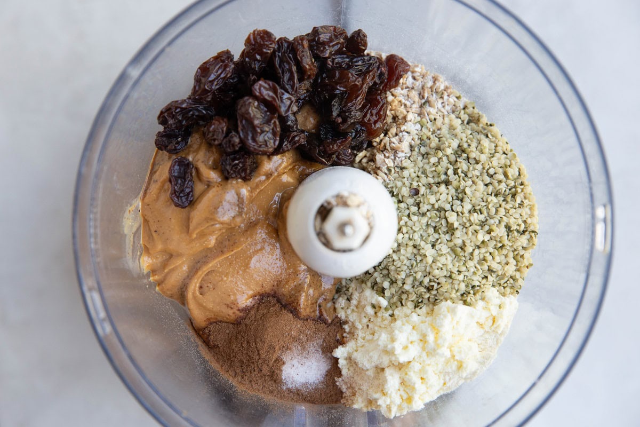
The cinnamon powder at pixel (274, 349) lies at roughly 0.216m from the camera.
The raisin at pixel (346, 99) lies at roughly 0.207m from the camera.
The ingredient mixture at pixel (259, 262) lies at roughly 0.213m from the camera.
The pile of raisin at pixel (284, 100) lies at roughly 0.198m from the camera.
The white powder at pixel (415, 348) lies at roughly 0.209m from the camera.
